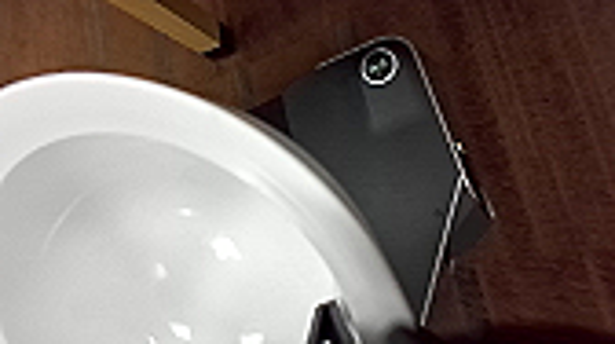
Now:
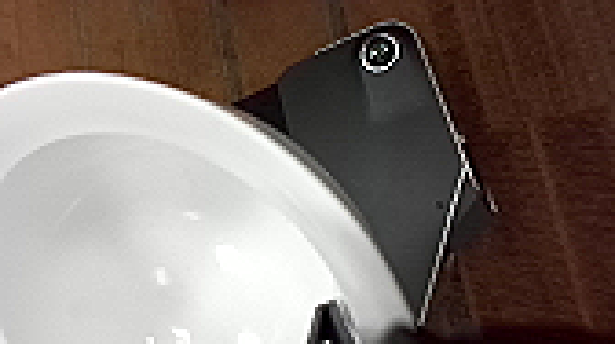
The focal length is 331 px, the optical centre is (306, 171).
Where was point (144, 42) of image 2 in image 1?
hidden
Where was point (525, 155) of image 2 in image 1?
[581, 288]
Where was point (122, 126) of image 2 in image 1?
moved
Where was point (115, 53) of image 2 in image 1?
hidden
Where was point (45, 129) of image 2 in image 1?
moved
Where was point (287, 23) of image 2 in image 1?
hidden
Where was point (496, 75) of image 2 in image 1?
[546, 199]
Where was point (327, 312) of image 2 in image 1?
on the gripper
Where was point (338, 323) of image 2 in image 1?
on the gripper
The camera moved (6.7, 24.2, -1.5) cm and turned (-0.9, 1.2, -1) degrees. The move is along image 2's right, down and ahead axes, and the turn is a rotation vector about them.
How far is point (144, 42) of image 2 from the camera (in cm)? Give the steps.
In image 1: hidden, so can't triangulate
Depth by eye: about 107.1 cm
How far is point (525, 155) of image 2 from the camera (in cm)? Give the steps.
In image 1: (581, 288)
Lens distortion: small
Corrected for the turn = (581, 288) rotated by (0.9, -1.2, 1) degrees = (566, 285)
Shift in y = 285 - 155 = 130 px
Pixels from centre = 285 - 171 = 114 px
Depth = (focal length * move down - pixels from centre * move ahead) / shift = (331 * 24.2 - 114 * (-1.5)) / 130 = (8010.2 - (-171)) / 130 = 8181.2 / 130 = 62.9 cm
